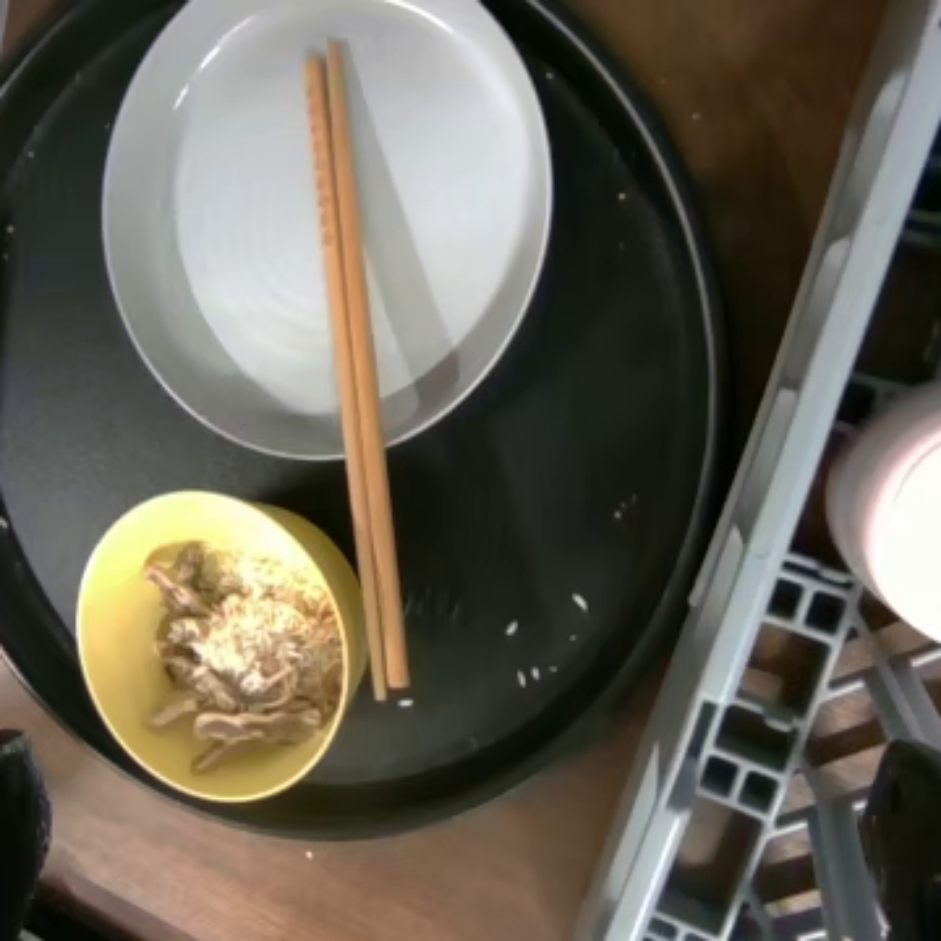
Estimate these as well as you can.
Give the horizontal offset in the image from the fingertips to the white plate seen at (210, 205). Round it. 10cm left
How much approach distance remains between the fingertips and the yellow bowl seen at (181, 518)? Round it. approx. 22cm
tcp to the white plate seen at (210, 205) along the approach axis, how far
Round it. approx. 29cm
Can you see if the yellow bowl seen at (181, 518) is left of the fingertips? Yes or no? yes
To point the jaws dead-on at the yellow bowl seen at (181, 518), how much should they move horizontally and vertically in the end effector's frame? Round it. 11cm left / 9cm down
